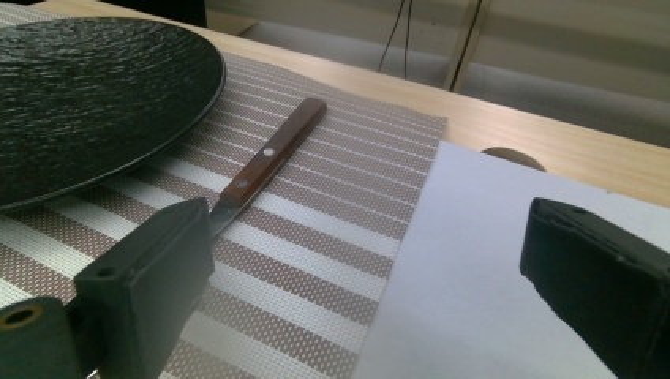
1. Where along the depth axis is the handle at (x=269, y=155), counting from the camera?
roughly 19.2 cm
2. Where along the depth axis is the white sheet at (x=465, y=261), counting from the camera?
roughly 15.7 cm
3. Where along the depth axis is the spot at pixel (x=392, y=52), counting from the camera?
roughly 127.6 cm
